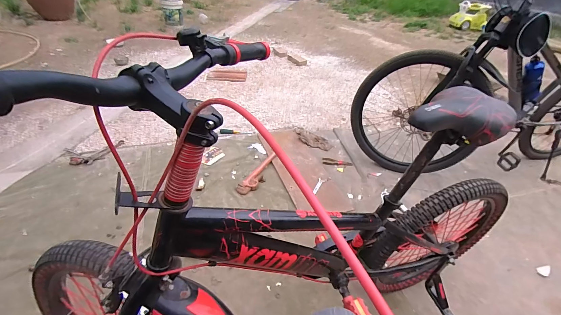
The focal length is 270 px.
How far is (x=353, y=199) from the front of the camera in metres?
1.338

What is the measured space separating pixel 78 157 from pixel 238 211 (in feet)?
4.251

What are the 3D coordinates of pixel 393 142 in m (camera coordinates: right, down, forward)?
(0.671, -0.088, 1.620)

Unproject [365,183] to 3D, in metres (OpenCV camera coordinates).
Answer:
(0.444, 0.136, 1.423)

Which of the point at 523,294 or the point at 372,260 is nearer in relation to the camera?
the point at 372,260

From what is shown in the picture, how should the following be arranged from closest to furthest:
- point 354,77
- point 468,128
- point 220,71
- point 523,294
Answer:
point 468,128, point 523,294, point 220,71, point 354,77

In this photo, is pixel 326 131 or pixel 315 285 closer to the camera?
pixel 315 285

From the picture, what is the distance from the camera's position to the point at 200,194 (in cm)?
127.2

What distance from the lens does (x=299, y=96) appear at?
2209 millimetres

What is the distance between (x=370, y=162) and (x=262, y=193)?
670 mm

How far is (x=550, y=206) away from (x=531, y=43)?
847 millimetres

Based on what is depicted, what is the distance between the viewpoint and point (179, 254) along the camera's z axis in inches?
17.61

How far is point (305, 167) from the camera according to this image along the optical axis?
1473 mm

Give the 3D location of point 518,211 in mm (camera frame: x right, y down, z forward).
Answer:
(1169, 263, 1334)

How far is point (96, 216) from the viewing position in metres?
1.101

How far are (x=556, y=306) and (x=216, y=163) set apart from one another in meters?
1.483

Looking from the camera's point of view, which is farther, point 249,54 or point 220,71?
point 220,71

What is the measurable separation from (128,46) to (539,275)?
116.72 inches

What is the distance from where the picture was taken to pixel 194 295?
1.453ft

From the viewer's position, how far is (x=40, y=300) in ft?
1.987

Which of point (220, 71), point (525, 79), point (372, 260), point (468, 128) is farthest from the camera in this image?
point (220, 71)

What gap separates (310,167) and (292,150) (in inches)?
6.79

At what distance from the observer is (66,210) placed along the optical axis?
1134 mm
